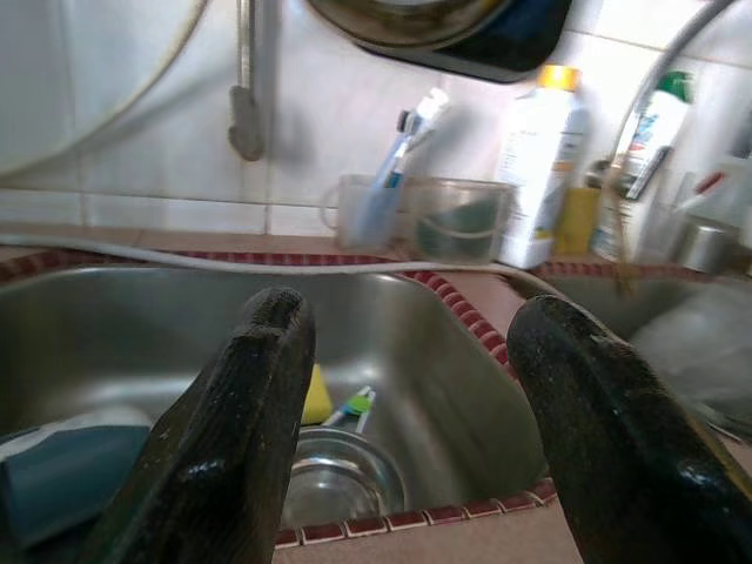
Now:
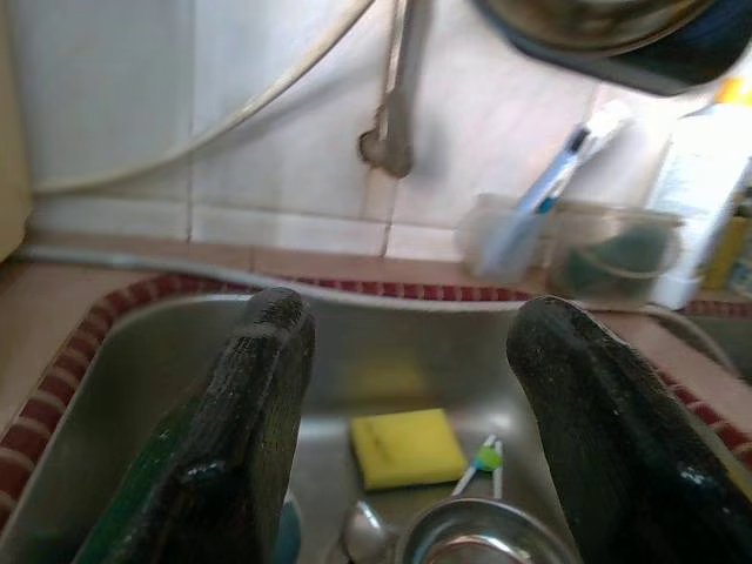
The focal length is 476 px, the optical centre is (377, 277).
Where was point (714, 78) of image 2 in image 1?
[537, 66]
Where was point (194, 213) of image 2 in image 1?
[89, 201]
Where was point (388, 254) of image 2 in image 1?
[271, 231]
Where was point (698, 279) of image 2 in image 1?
[544, 240]
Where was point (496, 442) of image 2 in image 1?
[370, 392]
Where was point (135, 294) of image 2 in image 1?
[19, 265]
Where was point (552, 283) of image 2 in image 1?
[411, 250]
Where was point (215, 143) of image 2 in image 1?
[99, 139]
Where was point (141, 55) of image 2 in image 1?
[22, 65]
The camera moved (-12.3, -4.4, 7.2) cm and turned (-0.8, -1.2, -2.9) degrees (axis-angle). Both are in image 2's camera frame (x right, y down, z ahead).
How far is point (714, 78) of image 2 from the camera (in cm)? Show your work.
Match in image 1: (537, 66)
Lens distortion: small
Corrected for the turn = (537, 66) rotated by (0.8, 1.2, 2.9) degrees = (560, 65)
Parallax in x = 560 - 714 = -154 px
Pixels from centre = 560 - 377 = 183 px
Depth = (focal length · move right - pixels from centre · move ahead) / parallax = (476 · (-12.3) - 183 · 7.2) / (-154) = (-5854.8 - 1317.6) / (-154) = -7172.4 / (-154) = 46.6 cm
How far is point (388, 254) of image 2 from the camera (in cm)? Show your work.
Match in image 1: (271, 231)
Lens distortion: small
Corrected for the turn = (271, 231) rotated by (0.8, 1.2, 2.9) degrees = (284, 219)
Parallax in x = 284 - 388 = -104 px
Pixels from centre = 284 - 377 = -93 px
Depth = (focal length · move right - pixels from centre · move ahead) / parallax = (476 · (-12.3) - (-93) · 7.2) / (-104) = (-5854.8 - (-669.6)) / (-104) = -5185.2 / (-104) = 49.9 cm
